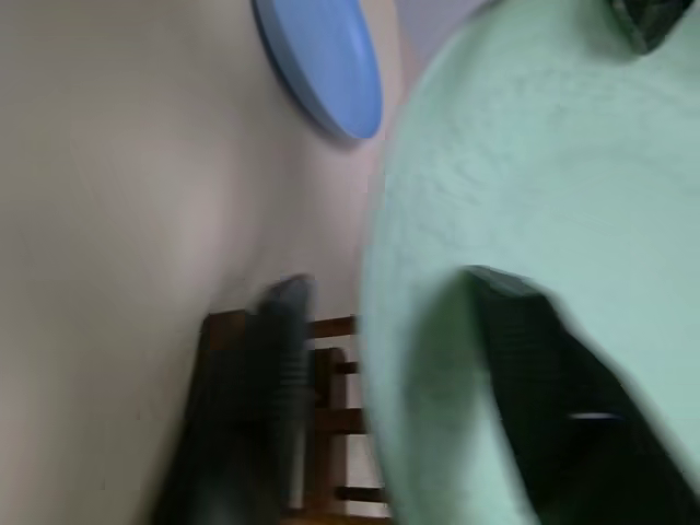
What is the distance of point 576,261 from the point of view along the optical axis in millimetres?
121

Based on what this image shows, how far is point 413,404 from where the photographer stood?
91mm

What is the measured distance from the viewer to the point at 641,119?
0.428 ft

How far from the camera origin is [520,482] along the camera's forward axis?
73 millimetres

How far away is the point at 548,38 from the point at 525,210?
47mm

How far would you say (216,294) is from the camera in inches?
7.72

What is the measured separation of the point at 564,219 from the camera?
123mm

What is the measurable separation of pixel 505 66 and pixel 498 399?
8.5 cm

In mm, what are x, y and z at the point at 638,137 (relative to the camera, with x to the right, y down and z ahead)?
(90, -38, 131)

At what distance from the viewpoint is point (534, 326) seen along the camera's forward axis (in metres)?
0.07

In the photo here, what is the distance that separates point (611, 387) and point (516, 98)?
3.18 inches

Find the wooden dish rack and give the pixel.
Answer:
[328, 415]

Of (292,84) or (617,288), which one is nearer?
(617,288)

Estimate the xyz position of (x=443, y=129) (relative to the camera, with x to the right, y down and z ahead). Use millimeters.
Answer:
(24, -32, 104)

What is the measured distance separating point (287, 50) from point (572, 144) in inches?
7.99

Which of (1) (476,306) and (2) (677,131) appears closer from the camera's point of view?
(1) (476,306)

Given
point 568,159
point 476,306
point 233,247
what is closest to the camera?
point 476,306

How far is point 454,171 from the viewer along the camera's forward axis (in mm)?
106
